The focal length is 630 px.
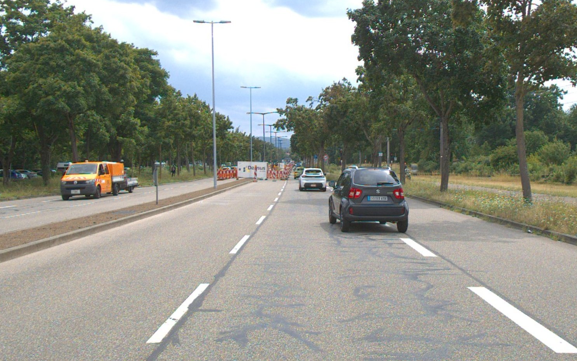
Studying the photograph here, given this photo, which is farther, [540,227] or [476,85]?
[476,85]

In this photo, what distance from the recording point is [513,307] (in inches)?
275

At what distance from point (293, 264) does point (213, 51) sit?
1243 inches

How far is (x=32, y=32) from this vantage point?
4840 centimetres

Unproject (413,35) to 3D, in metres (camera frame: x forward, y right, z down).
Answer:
(30.02, 6.03, -6.69)

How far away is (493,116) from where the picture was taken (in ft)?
103

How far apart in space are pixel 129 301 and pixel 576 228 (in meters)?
10.8

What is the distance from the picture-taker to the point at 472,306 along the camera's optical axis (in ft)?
23.1

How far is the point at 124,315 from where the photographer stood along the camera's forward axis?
257 inches

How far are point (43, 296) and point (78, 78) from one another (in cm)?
3868

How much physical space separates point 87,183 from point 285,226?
20369 millimetres

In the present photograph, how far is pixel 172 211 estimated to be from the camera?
2194 centimetres

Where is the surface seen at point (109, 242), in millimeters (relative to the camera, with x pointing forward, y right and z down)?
(12947, -3599, 1192)

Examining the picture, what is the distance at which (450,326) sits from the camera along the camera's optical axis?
19.9ft

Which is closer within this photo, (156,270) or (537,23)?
(156,270)

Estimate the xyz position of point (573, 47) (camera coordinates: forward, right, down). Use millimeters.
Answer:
(18493, 8608, -3821)

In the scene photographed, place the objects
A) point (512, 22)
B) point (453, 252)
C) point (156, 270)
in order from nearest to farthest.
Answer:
point (156, 270) < point (453, 252) < point (512, 22)

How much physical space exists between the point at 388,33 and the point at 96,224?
64.0 feet

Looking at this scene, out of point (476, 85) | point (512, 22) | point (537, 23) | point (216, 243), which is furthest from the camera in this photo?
point (476, 85)

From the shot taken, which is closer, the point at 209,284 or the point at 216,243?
the point at 209,284

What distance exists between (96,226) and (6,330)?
8894 mm

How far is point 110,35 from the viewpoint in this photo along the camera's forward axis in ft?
160

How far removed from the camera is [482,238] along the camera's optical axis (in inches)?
551
